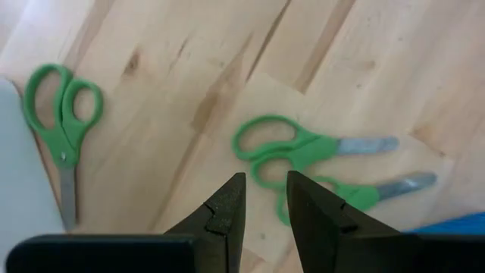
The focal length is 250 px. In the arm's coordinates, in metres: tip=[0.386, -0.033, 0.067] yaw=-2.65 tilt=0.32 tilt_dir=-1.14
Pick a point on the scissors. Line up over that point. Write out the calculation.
Scissors: at (311, 148)
Going straight down, the gripper lands at: (256, 161)
Gap right in the image ≈ 0.043 m
Gap up in the image ≈ 0.010 m
Image right, in the arm's axes = (cos(yaw), sin(yaw)) = (cos(-2.65), sin(-2.65)) = (-0.882, -0.472)
Image up, in the arm's axes = (-sin(yaw), cos(yaw)) = (0.472, -0.882)
Move = gap right · image right + gap up · image up = 0.043 · (-0.882, -0.472) + 0.010 · (0.472, -0.882) = (-0.033, -0.029) m
New position = tip + move = (0.386, -0.033) + (-0.033, -0.029) = (0.353, -0.062) m
Length of the move = √((-0.033)² + (-0.029)²) = 0.044 m
Lined up to begin with (within 0.02 m)? 0.044 ≥ 0.02, so no
